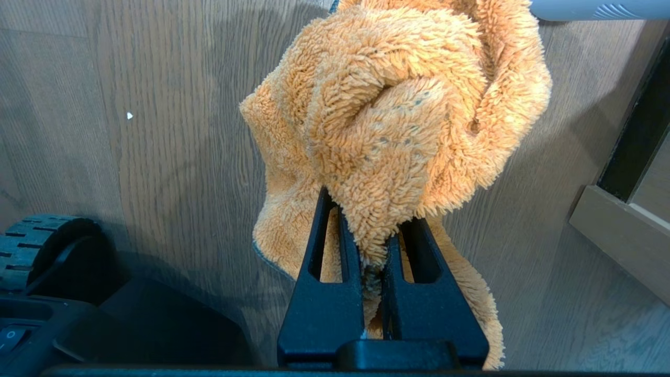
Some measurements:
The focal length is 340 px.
Input: Please verify whether the lens is less than 1000 mm from pixel (39, 179). (Y/N)
Output: Y
Input: Depth ordering question: pixel (570, 85) in front of pixel (139, 242) relative to the camera? (Y/N)
Output: Y
Input: Give the depth of pixel (142, 248) relative to the camera. In mm, please.
Output: 485 mm
